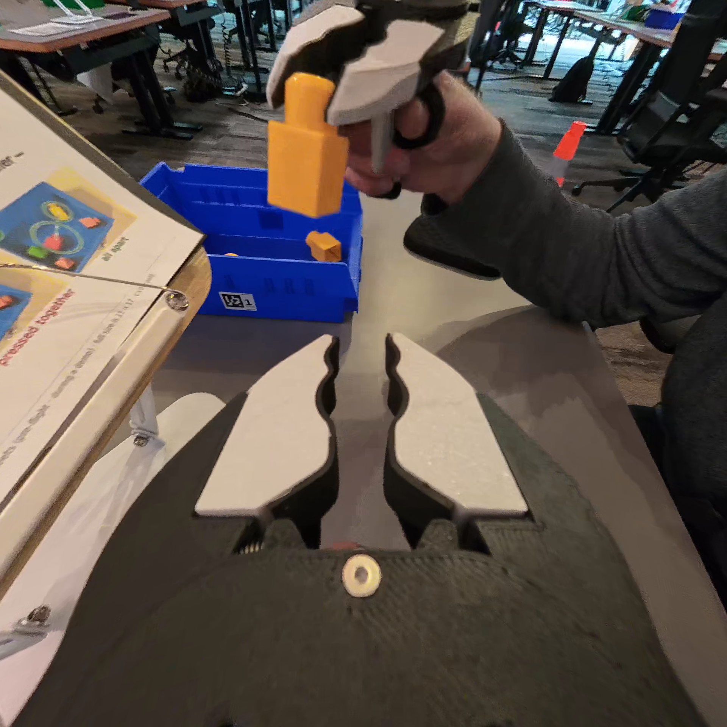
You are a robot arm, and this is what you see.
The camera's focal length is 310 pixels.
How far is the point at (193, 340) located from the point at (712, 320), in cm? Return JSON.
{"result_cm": 56.6}
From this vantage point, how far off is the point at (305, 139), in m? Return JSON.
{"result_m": 0.147}
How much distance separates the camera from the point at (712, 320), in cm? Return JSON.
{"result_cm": 30.6}
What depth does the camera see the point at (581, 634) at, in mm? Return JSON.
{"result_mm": 43}
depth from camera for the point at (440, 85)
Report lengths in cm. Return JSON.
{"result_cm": 20.9}
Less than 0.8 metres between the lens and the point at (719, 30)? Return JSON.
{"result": false}
